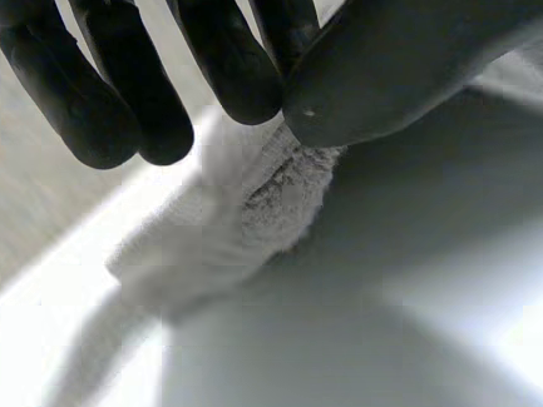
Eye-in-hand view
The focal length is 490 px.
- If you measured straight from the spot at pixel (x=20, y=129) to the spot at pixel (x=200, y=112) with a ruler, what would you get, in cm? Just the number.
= 24.4
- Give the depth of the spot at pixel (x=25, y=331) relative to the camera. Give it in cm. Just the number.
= 53.0
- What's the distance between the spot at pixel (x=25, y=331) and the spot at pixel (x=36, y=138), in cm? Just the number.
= 24.8
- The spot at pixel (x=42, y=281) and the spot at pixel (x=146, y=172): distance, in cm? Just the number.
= 19.5
